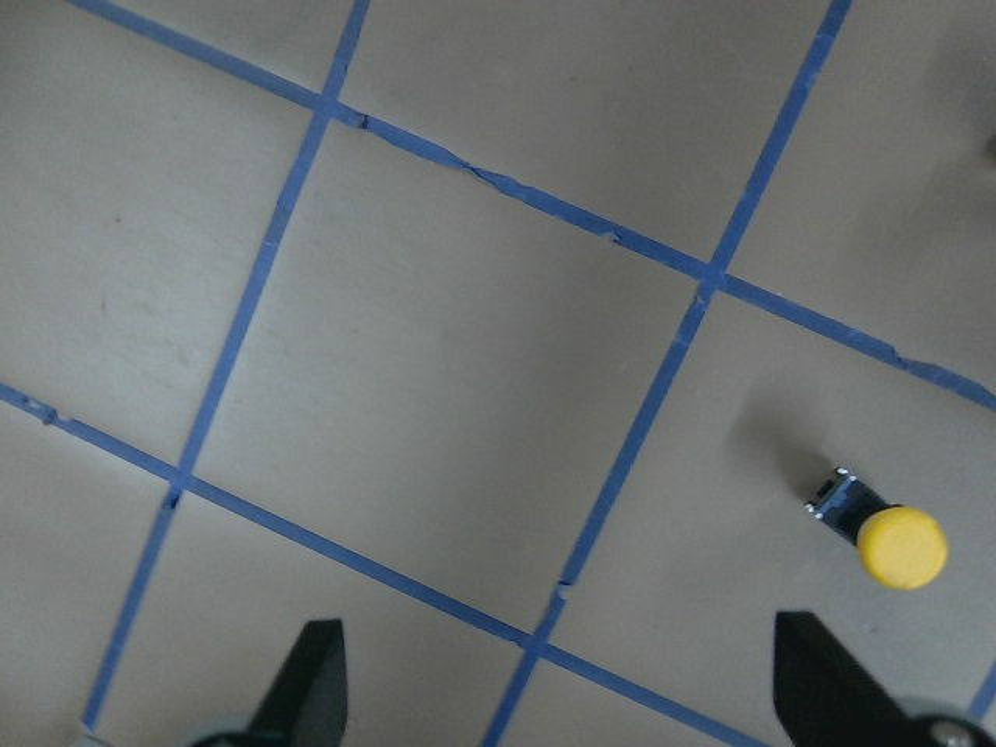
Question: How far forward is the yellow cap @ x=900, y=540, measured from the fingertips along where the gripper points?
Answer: 16.6cm.

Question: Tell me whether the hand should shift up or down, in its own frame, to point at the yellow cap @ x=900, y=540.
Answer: Move down.

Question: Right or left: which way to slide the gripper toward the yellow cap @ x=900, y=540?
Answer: The yellow cap @ x=900, y=540? right.

